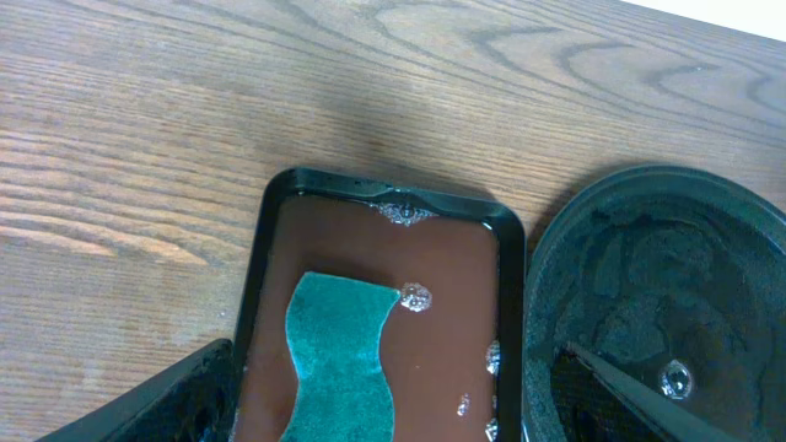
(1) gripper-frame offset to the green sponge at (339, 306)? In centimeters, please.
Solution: left by 3.7 centimeters; down by 9.3 centimeters; forward by 14.0 centimeters
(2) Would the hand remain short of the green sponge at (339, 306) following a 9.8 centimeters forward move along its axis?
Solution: yes
